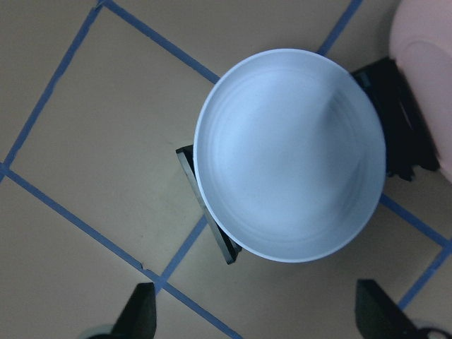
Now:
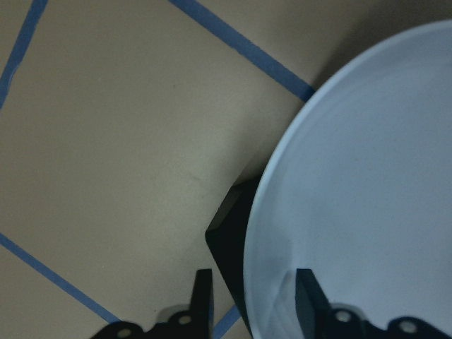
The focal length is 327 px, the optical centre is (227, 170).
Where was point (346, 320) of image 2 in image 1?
on the gripper
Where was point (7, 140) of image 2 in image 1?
[49, 122]
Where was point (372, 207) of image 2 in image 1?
[267, 149]
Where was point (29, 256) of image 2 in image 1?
[55, 202]
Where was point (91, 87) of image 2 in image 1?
[108, 88]
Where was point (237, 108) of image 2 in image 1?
[194, 100]
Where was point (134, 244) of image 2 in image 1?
[129, 188]
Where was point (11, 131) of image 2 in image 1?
[53, 116]
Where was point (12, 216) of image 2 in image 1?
[46, 174]
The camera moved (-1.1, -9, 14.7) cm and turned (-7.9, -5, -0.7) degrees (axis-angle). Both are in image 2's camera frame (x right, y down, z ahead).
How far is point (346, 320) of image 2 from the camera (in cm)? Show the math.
Same point in image 1: it moves with the camera, so can't triangulate
Depth by eye: about 10.9 cm
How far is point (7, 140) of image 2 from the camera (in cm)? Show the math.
Same point in image 1: (49, 122)
Lens distortion: small
Corrected for the turn = (49, 122) rotated by (7.9, 5, 0.7) degrees = (81, 76)
Parallax in x = 81 - 7 = 74 px
Pixels from centre = 81 - 227 = -146 px
Depth = (focal length * move right - pixels from centre * move ahead) / parallax = (327 * (-1.1) - (-146) * 14.7) / 74 = (-359.7 - (-2146.2)) / 74 = 1786.5 / 74 = 24.1 cm
